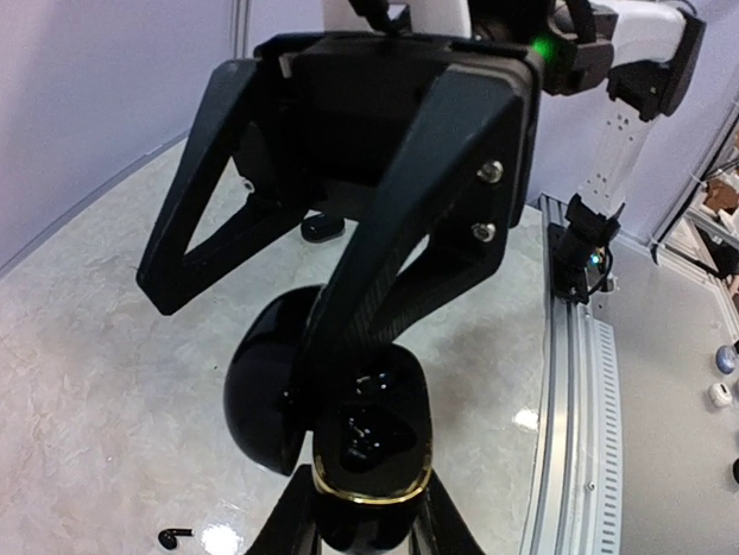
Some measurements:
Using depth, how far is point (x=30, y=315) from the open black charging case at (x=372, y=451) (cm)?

51.4 cm

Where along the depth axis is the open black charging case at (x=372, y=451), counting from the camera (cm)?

7.1 cm

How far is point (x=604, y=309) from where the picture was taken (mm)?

586 mm

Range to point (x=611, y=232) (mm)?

551 mm

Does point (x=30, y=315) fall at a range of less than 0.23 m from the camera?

no

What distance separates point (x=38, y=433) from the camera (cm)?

29.0 cm

